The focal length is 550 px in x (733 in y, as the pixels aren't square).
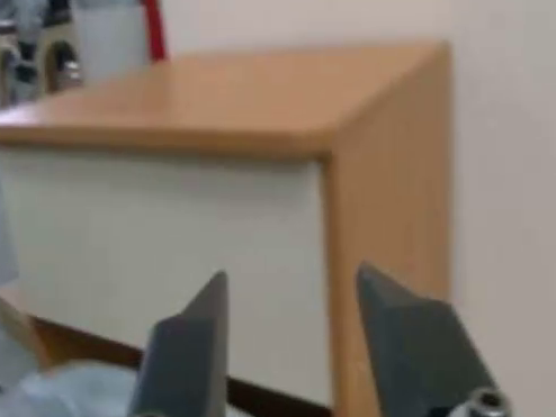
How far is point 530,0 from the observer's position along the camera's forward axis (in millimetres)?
619

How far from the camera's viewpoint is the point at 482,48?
0.655 m

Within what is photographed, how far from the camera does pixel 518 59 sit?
63.9 centimetres

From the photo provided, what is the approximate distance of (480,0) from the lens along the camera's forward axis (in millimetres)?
642

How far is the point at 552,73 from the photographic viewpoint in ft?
2.059

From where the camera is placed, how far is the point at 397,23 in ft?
2.268

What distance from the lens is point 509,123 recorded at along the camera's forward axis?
2.174 feet

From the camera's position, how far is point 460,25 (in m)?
0.659

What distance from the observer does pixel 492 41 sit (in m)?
0.648
